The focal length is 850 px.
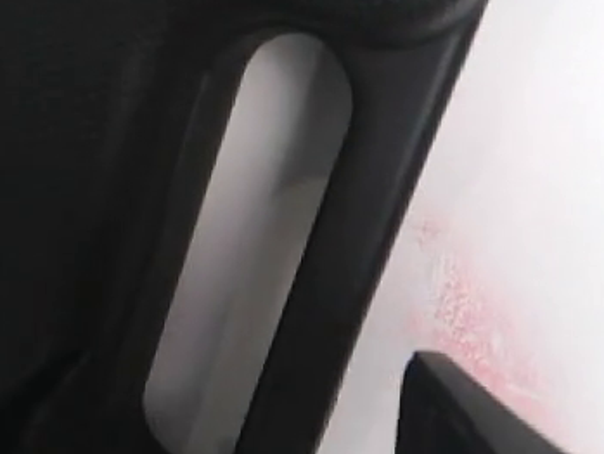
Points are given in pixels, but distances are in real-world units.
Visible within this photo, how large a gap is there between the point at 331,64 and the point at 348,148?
0.041 meters

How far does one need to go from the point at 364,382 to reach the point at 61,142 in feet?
0.302

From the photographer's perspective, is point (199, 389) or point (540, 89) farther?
point (199, 389)

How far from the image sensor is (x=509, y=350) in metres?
0.185

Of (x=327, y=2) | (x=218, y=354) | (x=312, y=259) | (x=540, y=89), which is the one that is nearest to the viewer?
(x=327, y=2)

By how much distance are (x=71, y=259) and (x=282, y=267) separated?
61 mm

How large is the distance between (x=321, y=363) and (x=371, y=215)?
2.8cm

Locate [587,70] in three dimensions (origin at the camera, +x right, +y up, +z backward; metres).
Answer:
(0.055, 0.031, -0.172)

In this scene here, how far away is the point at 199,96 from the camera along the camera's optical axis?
146mm

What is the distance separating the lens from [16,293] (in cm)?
14.1

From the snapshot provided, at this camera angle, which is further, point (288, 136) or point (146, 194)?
point (288, 136)

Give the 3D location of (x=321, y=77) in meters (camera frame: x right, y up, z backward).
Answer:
(0.004, 0.031, -0.179)

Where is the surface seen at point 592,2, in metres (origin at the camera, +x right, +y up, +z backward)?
(0.055, 0.043, -0.169)

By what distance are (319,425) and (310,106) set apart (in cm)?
6.7

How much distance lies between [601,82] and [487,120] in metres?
0.022

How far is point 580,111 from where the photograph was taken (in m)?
0.173

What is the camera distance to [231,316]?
194mm

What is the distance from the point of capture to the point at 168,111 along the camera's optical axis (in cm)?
13.8

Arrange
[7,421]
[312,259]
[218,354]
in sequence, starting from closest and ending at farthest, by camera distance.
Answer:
[7,421] < [312,259] < [218,354]

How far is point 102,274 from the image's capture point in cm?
14.2

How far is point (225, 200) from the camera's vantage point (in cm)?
18.9

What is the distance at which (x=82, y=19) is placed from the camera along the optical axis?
130 mm

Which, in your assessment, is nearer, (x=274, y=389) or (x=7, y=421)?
(x=7, y=421)
